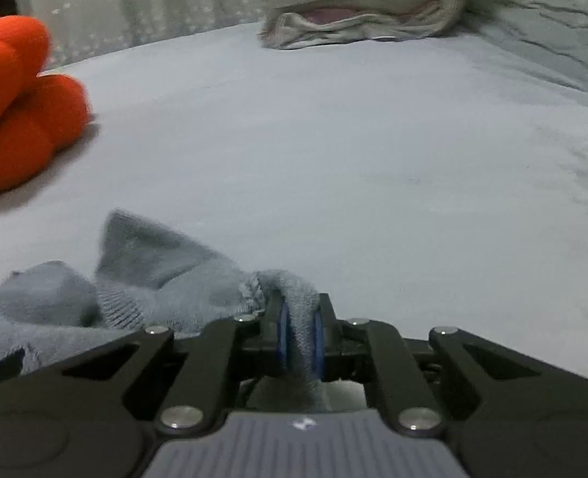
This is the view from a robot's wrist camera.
[request] In this image, is pixel (185, 74) over 12in away from the camera? (Y/N)
[reply] Y
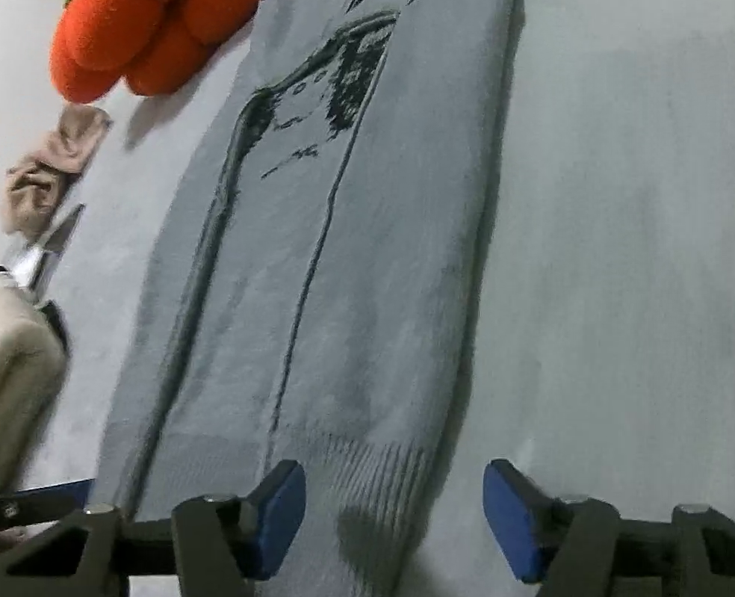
[request] In this image, is pixel (398, 387) over 3in away from the camera? (Y/N)
[reply] Y
